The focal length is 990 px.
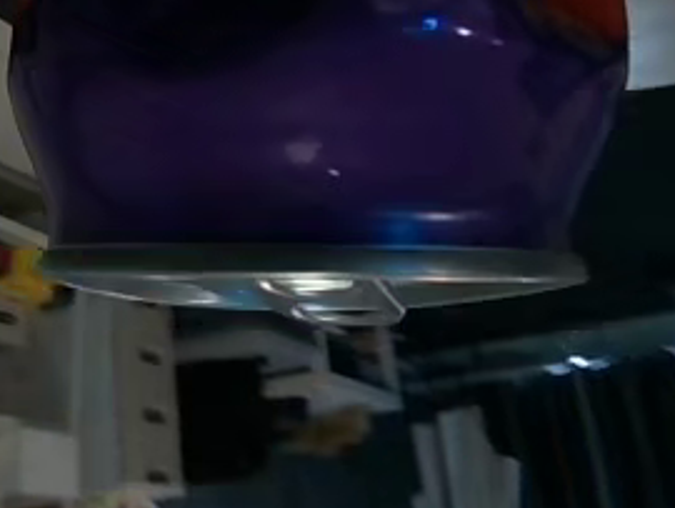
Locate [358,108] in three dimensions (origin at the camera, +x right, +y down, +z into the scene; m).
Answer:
(0.001, -0.009, 0.063)

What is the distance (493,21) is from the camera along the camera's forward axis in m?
0.066

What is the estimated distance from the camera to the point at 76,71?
67mm

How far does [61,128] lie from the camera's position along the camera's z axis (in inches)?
2.69

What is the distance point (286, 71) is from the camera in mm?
63

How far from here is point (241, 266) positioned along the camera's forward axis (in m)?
0.065

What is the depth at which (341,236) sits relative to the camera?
0.064 meters

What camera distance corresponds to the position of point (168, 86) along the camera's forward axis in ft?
0.211

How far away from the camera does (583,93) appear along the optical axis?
0.240ft

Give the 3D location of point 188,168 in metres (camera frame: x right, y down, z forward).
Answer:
(-0.010, -0.006, 0.065)

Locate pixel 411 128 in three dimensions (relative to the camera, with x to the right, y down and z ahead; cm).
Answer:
(0.5, -0.8, 6.4)

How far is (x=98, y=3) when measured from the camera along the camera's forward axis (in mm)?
66
